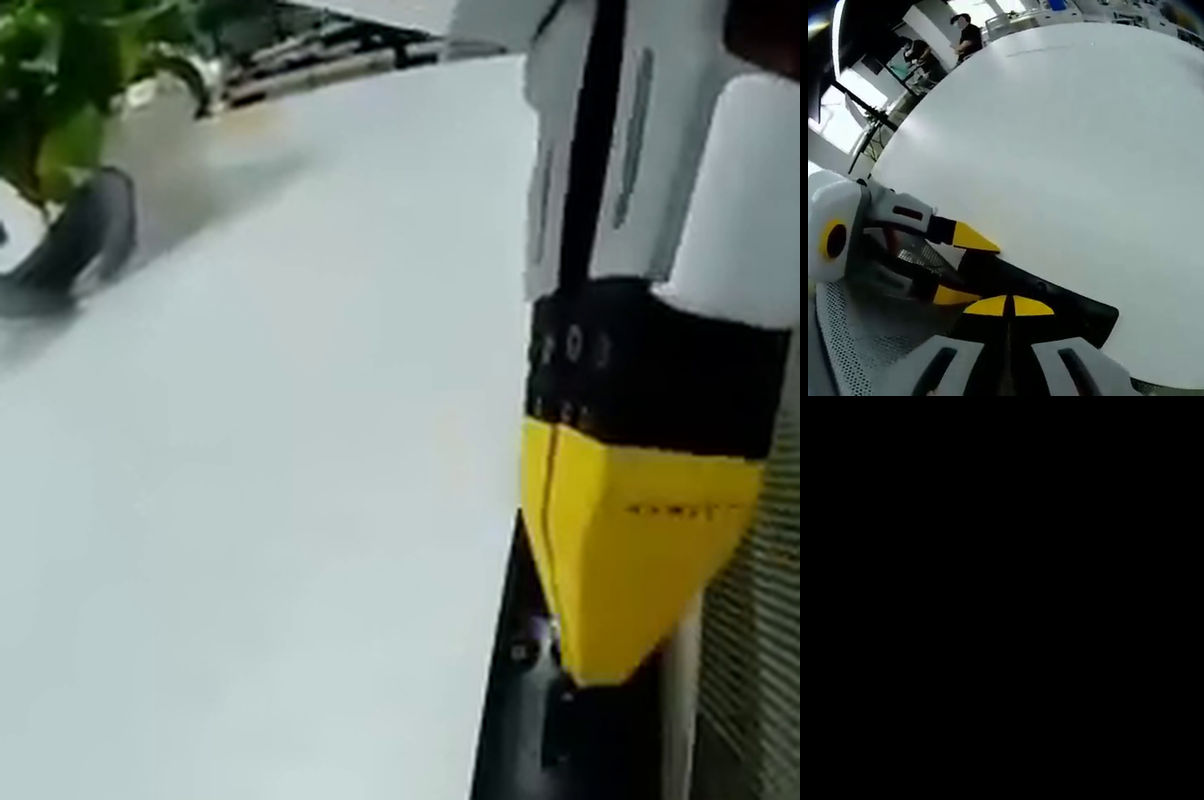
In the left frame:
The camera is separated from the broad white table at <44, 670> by 19 centimeters.
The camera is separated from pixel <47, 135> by 51 centimeters.
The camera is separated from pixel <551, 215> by 11 centimeters.
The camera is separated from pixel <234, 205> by 61 centimeters.
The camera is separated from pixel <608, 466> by 8 centimeters.
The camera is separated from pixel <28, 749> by 17 centimeters.
